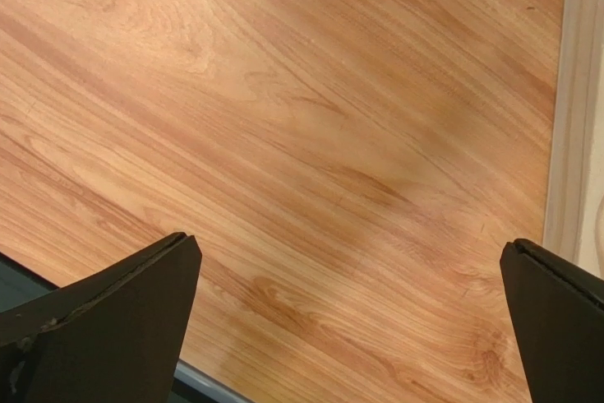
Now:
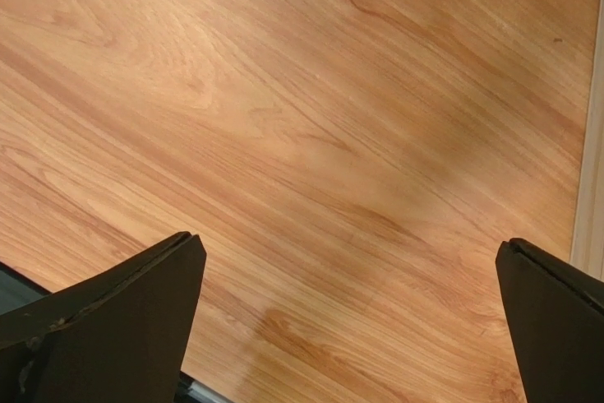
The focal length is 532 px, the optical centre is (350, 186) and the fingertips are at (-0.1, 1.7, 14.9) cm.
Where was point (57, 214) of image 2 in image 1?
[40, 183]
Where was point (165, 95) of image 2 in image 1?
[162, 59]
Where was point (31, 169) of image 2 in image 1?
[16, 135]
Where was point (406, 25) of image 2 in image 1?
out of view
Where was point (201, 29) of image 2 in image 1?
out of view
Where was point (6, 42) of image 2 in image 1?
[1, 5]
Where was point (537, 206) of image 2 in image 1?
[514, 164]
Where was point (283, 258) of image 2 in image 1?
[273, 223]
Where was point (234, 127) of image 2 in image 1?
[229, 90]
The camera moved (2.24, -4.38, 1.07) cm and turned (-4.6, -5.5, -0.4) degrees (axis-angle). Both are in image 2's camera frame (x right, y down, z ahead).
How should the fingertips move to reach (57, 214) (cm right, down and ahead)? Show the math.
Match in image 1: (40, 183)
Lens distortion: small
Corrected for the turn = (40, 183) rotated by (4.6, 5.5, 0.4) degrees = (104, 139)
Parallax in y = 139 - 214 = -75 px
Pixels from centre = 139 - 186 = -47 px
Depth = (focal length * move down - pixels from centre * move ahead) / parallax = (532 * (-4.38) - (-47) * 1.07) / (-75) = (-2330.16 - (-50.29)) / (-75) = -2279.87 / (-75) = 30.4 cm
Right of the camera ~ -16.9 cm
Down from the camera ~ 1.6 cm
Offset = (right, down, depth) - fingertips = (-16.9, 1.6, 30.4) - (-0.1, 1.7, 14.9) = (-16.8, -0.1, 15.5) cm
If I closed now, would that point be between the fingertips? no
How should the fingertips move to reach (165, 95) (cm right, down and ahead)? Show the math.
Match in image 1: (162, 59)
Lens distortion: small
Corrected for the turn = (162, 59) rotated by (4.6, 5.5, 0.4) degrees = (215, 16)
Parallax in y = 16 - 95 = -79 px
Pixels from centre = 16 - 186 = -170 px
Depth = (focal length * move down - pixels from centre * move ahead) / parallax = (532 * (-4.38) - (-170) * 1.07) / (-79) = (-2330.16 - (-181.9)) / (-79) = -2148.26 / (-79) = 27.2 cm
Right of the camera = (x - centre x) * depth / focal length = (165 - 350) * 27.2 / 532 = -9.5 cm
Down from the camera = (y - centre y) * depth / focal length = (95 - 186) * 27.2 / 532 = -4.7 cm
Offset = (right, down, depth) - fingertips = (-9.5, -4.7, 27.2) - (-0.1, 1.7, 14.9) = (-9.4, -6.4, 12.3) cm
If I closed now, would that point be between the fingertips? no
